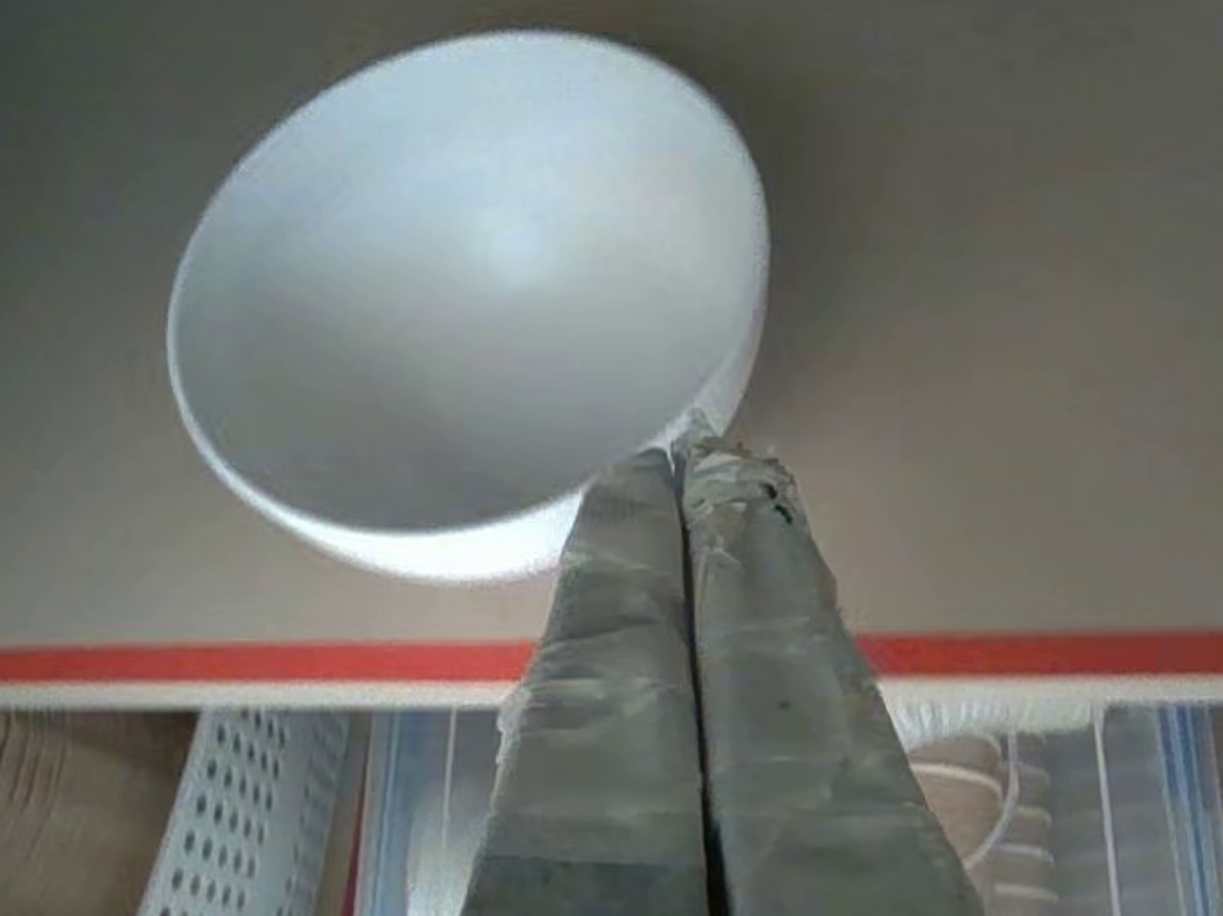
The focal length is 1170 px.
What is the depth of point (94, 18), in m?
0.371
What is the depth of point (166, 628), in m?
0.276
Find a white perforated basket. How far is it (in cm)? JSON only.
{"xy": [219, 862], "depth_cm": 54.5}
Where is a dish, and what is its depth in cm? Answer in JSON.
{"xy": [460, 283], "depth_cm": 27.6}
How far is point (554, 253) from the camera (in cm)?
27.5
